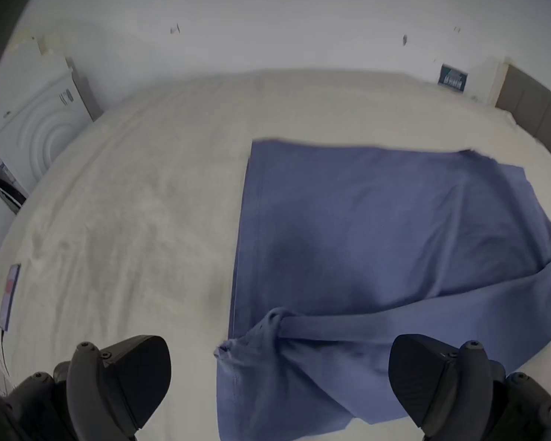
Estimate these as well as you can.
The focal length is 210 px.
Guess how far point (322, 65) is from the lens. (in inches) 28.9
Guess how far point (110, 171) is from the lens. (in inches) 13.4
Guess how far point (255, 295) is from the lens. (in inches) 7.3
